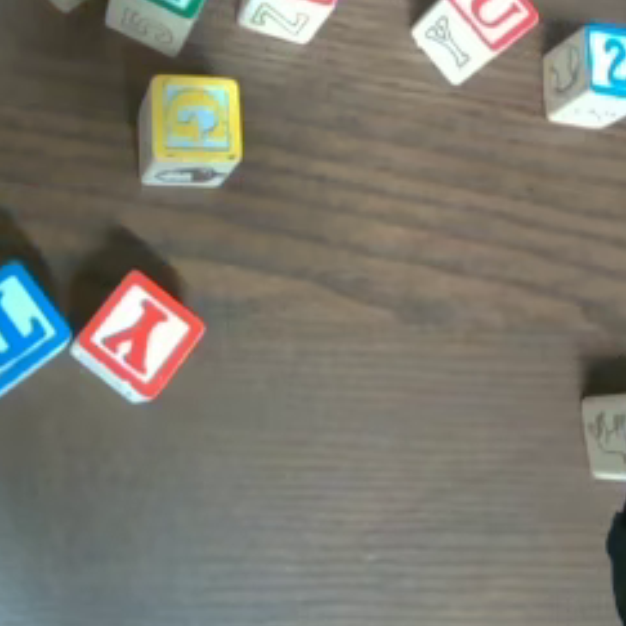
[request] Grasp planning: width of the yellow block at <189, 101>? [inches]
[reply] 1.2 inches
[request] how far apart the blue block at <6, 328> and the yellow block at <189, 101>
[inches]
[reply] 3.8 inches
